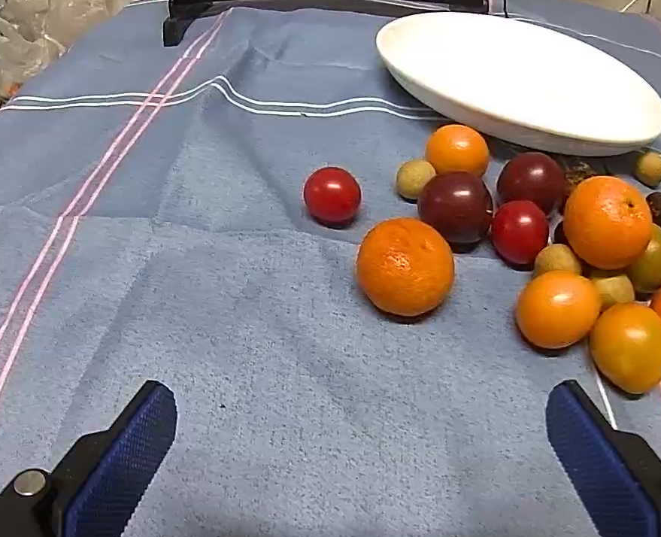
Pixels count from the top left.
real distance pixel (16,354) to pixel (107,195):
11 centimetres
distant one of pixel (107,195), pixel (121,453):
pixel (107,195)
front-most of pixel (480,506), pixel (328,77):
pixel (480,506)
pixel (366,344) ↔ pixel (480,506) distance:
8 centimetres
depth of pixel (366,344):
19 centimetres
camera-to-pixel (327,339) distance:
20 centimetres
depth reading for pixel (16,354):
19 centimetres
